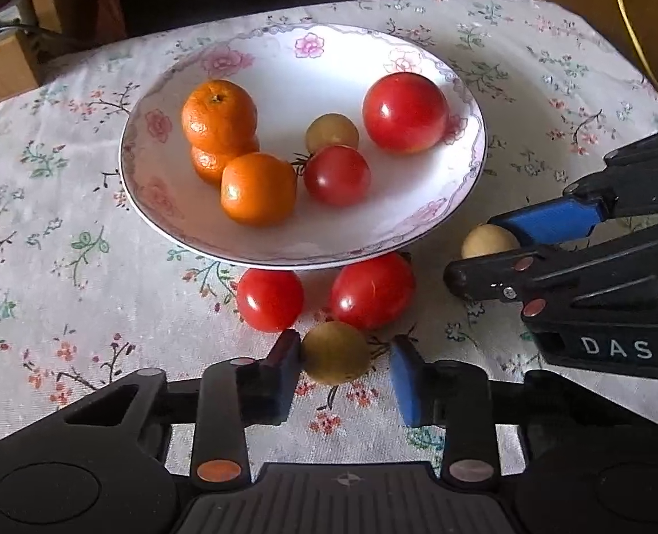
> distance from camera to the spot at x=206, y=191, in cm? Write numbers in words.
Nineteen centimetres.
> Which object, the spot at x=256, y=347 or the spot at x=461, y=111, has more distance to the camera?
The spot at x=461, y=111.
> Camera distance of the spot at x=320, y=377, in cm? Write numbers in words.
Fourteen centimetres.
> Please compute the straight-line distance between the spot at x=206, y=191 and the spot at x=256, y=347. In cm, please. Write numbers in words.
Eight centimetres.
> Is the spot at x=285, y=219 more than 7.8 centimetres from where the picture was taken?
Yes.
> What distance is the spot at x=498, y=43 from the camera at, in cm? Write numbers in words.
Twenty-eight centimetres.
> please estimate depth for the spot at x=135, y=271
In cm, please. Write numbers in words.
Eighteen centimetres.
